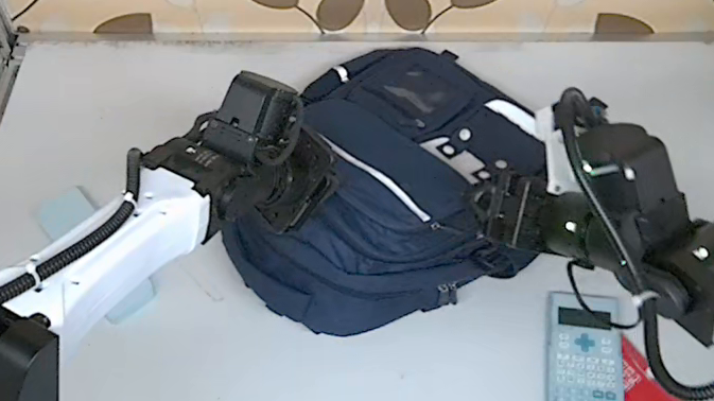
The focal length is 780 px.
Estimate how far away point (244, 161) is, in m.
0.676
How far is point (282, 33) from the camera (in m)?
1.258
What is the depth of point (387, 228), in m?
0.837
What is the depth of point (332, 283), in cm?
84.3
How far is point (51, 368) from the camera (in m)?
0.460
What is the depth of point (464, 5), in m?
1.229
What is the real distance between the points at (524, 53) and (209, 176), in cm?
73.5
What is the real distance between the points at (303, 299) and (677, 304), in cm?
41.4
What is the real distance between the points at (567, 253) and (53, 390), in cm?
43.4
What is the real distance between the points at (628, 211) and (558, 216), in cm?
9.0
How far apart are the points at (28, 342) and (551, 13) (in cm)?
99.0
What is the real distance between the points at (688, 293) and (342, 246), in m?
0.373
